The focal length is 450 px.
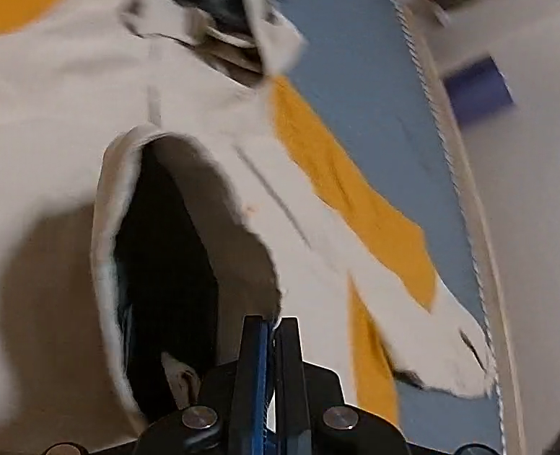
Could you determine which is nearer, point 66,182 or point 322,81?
point 66,182

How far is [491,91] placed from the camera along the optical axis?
4.173ft

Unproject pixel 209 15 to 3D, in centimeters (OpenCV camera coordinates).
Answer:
(-5.9, -17.7, 33.8)

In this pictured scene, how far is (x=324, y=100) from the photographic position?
0.571 metres

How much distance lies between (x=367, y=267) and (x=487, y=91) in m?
1.086

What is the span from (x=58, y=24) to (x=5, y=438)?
0.226 metres

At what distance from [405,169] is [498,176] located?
0.718 metres

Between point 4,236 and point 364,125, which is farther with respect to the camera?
point 364,125

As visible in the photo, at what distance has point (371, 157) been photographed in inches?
25.40

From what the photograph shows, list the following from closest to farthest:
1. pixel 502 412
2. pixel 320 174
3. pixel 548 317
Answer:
pixel 320 174, pixel 502 412, pixel 548 317

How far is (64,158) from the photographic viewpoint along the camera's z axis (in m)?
0.223

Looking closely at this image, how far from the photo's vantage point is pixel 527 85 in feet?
4.161

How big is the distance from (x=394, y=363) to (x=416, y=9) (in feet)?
4.066

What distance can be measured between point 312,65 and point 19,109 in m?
0.452

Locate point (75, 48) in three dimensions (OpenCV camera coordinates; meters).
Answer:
(-0.123, -0.106, 0.230)

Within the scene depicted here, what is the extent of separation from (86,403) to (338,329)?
0.854 ft

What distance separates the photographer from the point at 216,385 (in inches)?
3.61

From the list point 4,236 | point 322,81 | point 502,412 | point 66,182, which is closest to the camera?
point 4,236

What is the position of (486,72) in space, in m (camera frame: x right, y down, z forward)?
(0.667, -0.490, 1.252)

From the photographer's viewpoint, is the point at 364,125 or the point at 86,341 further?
the point at 364,125

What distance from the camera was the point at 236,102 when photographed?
362mm

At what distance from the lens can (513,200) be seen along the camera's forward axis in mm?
1255

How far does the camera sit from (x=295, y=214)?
1.316 ft
